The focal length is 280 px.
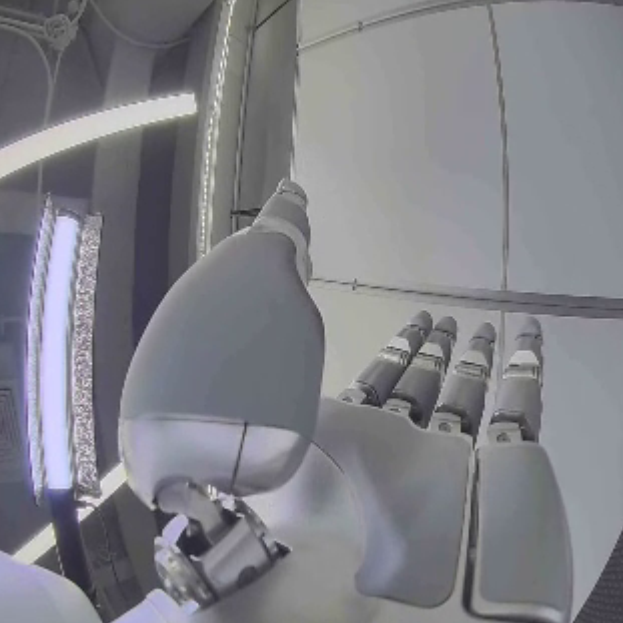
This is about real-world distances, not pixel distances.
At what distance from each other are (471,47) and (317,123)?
2.139ft

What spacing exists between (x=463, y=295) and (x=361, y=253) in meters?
0.386

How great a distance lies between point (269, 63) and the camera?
1.354 m

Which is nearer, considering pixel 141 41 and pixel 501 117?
pixel 501 117

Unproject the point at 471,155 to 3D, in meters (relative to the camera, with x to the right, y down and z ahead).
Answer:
(0.500, -0.373, 0.689)

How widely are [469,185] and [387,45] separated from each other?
20.89 inches

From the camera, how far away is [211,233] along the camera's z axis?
5.185ft

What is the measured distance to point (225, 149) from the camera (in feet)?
5.010

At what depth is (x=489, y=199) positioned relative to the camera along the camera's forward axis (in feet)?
2.230

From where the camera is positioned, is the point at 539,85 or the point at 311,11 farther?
the point at 311,11

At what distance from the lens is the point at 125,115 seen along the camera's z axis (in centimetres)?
104.1

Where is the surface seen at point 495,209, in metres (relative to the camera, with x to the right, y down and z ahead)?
(0.555, -0.227, 0.673)

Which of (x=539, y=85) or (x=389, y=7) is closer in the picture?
(x=539, y=85)

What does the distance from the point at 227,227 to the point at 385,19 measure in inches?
51.86

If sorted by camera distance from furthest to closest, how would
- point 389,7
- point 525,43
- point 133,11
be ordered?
point 133,11 > point 389,7 > point 525,43

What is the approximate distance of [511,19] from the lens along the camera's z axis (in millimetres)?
495

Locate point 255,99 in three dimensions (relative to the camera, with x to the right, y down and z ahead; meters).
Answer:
(-0.373, -1.051, 1.465)

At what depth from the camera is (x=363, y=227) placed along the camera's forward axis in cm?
96.1

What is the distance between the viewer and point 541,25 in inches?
17.44

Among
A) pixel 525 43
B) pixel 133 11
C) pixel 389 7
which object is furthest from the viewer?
pixel 133 11

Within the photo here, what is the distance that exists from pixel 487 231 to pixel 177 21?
2.026m

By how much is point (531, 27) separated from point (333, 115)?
0.789 m

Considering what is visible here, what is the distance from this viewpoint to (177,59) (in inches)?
57.16
